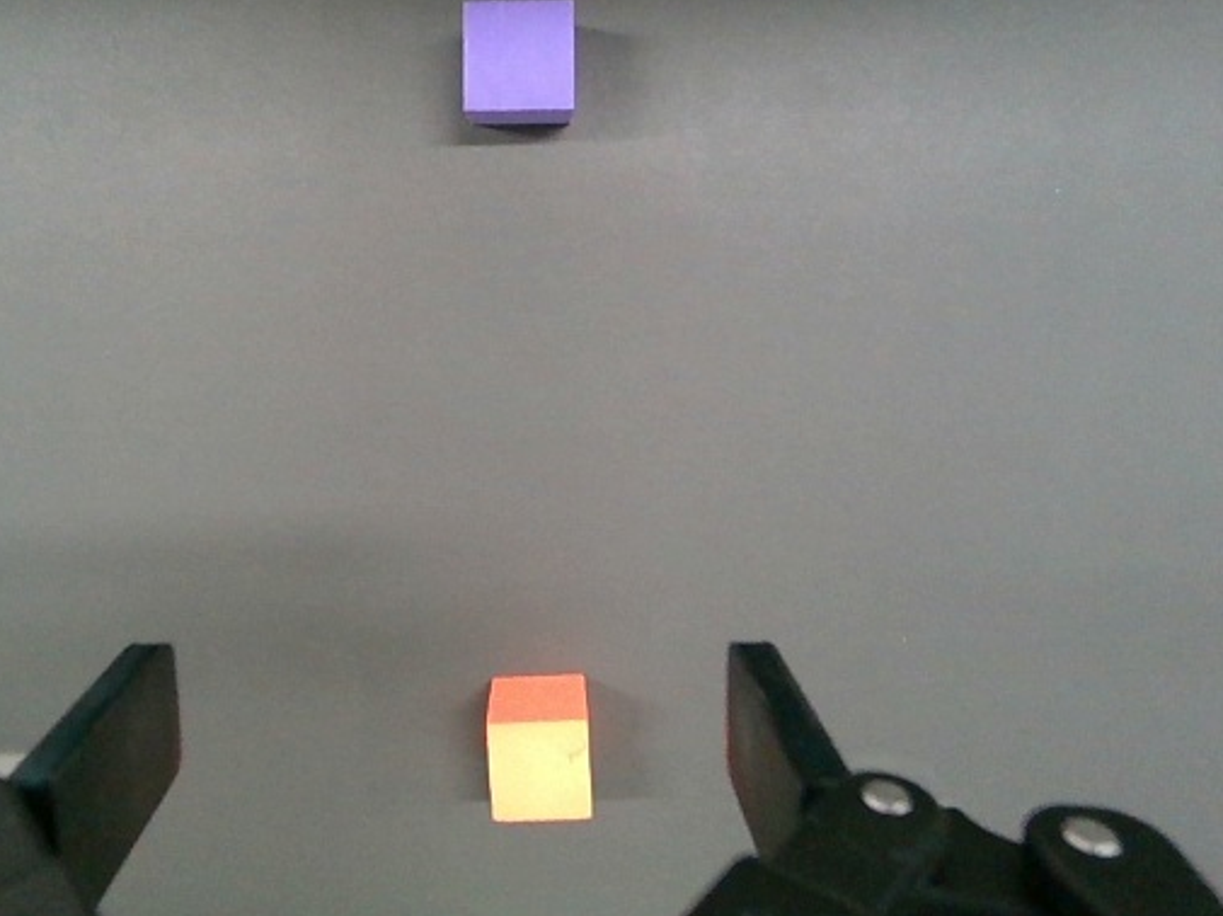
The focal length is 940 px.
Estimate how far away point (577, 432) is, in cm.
59.6
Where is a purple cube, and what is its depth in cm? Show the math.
Location: (519, 39)
Endpoints: (463, 61), (572, 61)
Size in the image = 572 - 463 = 109 px
True size ≈ 6.1 cm
Distance from the camera = focal length * true size / size in the image = 940 * 6.1 / 109 = 52.6 cm
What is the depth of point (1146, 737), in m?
0.596
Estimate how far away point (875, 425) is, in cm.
58.6
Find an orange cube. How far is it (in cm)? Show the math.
Location: (541, 723)
Endpoints: (487, 750), (587, 747)
Size in the image = sqrt((587 - 487)^2 + (750 - 747)^2) = 100 px
True size ≈ 5.9 cm
Distance from the camera = focal length * true size / size in the image = 940 * 5.9 / 100 = 55.5 cm
